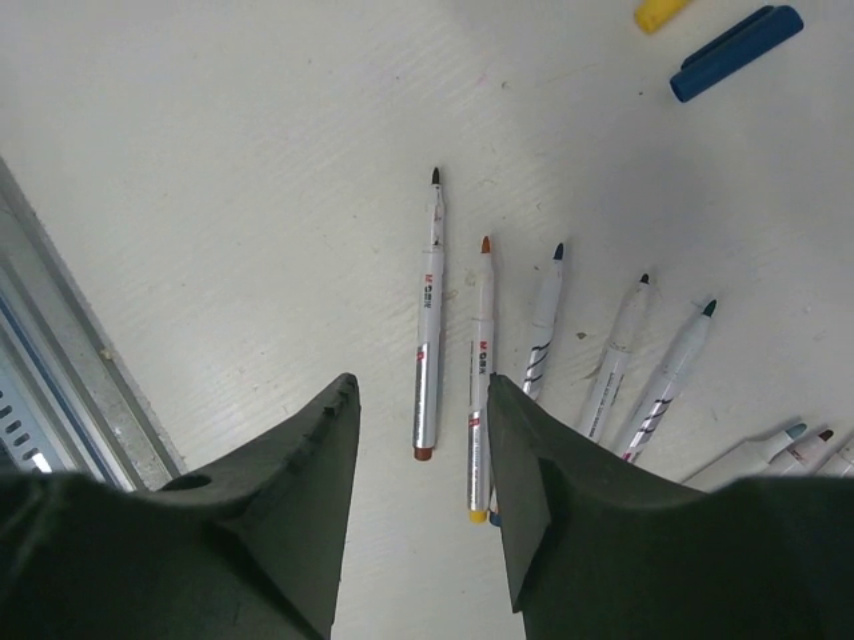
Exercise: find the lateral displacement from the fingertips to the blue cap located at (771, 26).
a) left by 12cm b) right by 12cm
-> b
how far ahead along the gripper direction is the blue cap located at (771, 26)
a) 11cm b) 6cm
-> a
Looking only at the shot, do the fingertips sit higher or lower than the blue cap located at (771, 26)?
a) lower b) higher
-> a
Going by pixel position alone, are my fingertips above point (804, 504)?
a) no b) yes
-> b
